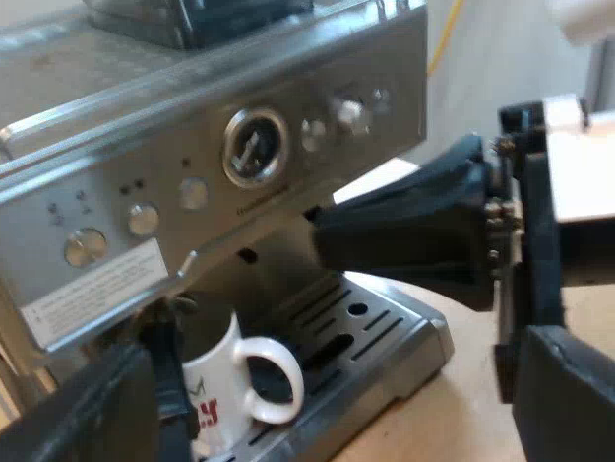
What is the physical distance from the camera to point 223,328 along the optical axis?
0.401 meters

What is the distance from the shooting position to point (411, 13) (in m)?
0.385

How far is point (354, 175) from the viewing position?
0.393m

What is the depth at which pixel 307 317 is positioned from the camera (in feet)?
1.757

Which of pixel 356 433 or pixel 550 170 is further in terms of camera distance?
pixel 356 433

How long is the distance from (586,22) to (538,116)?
3.6 centimetres

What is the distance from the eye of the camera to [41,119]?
0.260 m

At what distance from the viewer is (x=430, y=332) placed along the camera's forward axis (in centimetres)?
50.9

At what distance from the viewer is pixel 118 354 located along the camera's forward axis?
108mm

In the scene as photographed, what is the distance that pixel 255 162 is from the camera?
0.331 m

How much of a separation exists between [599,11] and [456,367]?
0.419 m

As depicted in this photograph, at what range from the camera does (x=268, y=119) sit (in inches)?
12.88

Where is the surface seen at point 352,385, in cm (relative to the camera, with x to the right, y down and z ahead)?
(3.6, 12.2, 46.6)

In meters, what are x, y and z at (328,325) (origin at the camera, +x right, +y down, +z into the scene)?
(0.018, 0.084, 0.524)

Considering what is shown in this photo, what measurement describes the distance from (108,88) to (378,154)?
0.176m

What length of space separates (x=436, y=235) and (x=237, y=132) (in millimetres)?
139

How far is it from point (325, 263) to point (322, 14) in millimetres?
183

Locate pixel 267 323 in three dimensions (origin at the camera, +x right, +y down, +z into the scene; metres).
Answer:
(-0.036, 0.083, 0.533)

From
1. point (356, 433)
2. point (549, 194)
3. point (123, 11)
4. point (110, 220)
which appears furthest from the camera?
point (356, 433)

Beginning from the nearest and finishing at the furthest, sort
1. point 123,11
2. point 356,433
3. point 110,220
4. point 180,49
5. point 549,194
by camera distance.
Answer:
point 549,194 → point 110,220 → point 180,49 → point 123,11 → point 356,433

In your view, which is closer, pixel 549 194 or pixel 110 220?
pixel 549 194

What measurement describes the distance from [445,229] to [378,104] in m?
0.187
